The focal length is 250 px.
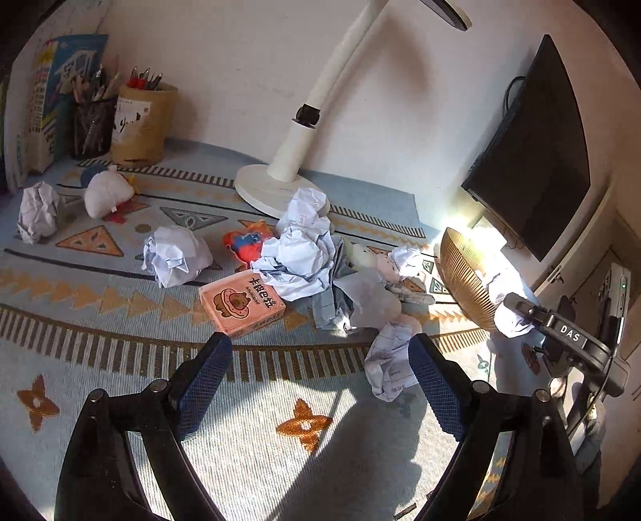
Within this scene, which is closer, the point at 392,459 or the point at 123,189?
the point at 392,459

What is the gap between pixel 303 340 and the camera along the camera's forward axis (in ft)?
0.68

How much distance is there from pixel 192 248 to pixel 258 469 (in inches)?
6.42

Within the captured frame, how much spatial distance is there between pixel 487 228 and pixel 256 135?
2.391 ft

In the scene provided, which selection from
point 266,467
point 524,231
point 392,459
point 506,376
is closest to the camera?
point 266,467

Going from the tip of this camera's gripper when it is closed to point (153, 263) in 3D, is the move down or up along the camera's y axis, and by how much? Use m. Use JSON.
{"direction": "up", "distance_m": 0.038}

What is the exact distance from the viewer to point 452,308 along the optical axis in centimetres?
37.4

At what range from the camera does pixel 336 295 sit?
202 millimetres

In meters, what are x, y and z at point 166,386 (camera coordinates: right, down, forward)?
(-0.052, 0.041, 0.066)

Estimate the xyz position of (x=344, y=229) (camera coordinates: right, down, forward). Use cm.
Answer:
(4.4, -6.1, 39.3)

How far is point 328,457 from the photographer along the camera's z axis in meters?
0.14

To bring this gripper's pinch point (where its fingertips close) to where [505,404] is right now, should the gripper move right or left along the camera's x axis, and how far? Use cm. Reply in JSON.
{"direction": "right", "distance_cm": 6.2}

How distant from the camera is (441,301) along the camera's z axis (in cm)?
37.1

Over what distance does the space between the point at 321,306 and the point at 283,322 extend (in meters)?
0.04

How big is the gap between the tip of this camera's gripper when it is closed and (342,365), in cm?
9.4

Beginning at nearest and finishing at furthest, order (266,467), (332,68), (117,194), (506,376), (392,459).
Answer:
(266,467), (392,459), (117,194), (332,68), (506,376)

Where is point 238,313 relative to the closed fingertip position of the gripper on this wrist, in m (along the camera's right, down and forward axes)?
(-0.058, -0.001, 0.043)

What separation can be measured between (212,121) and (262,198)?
0.20m

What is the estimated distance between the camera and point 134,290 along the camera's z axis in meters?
0.16

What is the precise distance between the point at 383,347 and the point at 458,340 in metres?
0.18

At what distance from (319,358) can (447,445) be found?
6.60 inches

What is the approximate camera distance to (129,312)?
147mm

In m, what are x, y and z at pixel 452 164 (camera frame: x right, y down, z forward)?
(0.345, -0.263, 0.524)

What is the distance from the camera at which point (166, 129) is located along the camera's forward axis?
28.0cm

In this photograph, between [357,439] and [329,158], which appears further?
[329,158]

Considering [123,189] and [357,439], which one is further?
[123,189]

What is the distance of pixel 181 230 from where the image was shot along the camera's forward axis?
0.560ft
